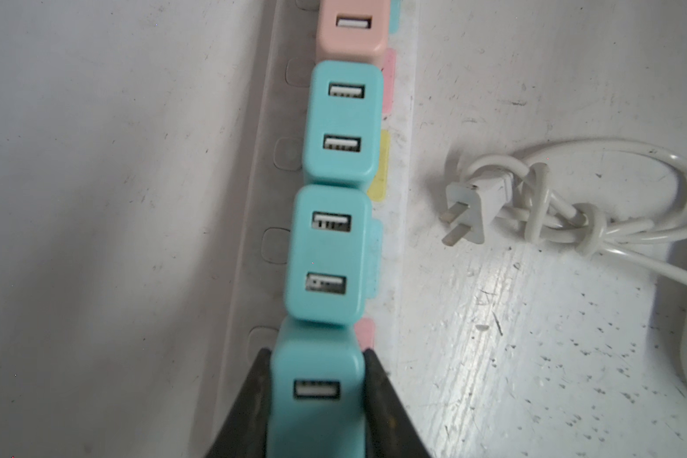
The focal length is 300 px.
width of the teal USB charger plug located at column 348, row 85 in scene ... 1.0 inches
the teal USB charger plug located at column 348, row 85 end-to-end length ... 1.7 inches
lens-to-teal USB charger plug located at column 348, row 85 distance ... 4.3 inches
